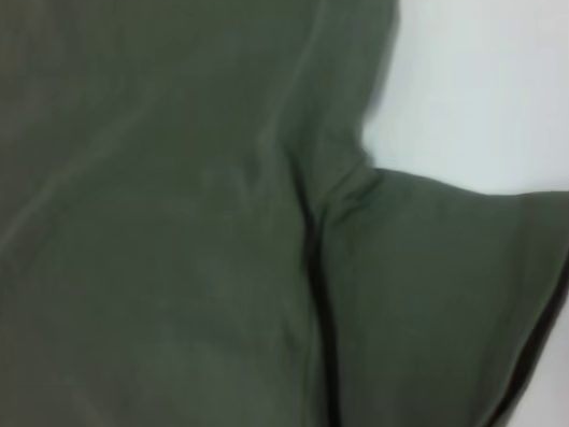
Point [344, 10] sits 279 mm from the camera.
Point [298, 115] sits 266 mm from the camera.
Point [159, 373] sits 243 mm from the camera.
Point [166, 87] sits 298 mm from the camera.
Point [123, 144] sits 293 mm from the camera.
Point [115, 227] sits 277 mm from the camera.
